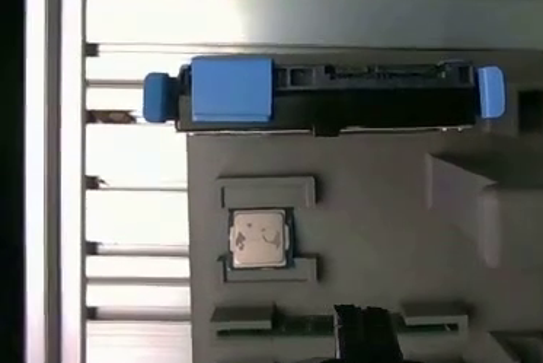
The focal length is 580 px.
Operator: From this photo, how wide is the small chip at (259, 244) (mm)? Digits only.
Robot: 33
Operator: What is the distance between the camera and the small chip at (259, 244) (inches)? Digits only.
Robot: 13.1
